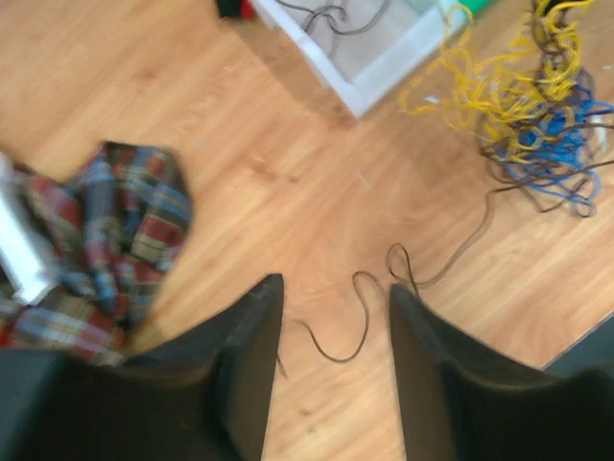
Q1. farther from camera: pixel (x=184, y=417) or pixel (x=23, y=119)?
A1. Pixel (x=23, y=119) is the more distant one.

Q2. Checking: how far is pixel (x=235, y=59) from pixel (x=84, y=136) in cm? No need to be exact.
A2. Roughly 19 centimeters.

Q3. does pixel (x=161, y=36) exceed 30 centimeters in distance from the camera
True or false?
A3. true

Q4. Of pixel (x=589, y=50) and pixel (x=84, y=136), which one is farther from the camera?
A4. Pixel (x=84, y=136) sits farther back.

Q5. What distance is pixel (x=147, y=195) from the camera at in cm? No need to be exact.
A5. Pixel (x=147, y=195) sits about 42 centimeters away.

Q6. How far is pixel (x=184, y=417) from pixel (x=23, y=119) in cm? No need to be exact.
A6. I'd say 56 centimeters.

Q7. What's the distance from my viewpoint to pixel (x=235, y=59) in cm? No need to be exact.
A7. Somewhere near 43 centimeters.

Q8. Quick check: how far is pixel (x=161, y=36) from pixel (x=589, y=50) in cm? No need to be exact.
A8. Estimated: 42 centimeters.

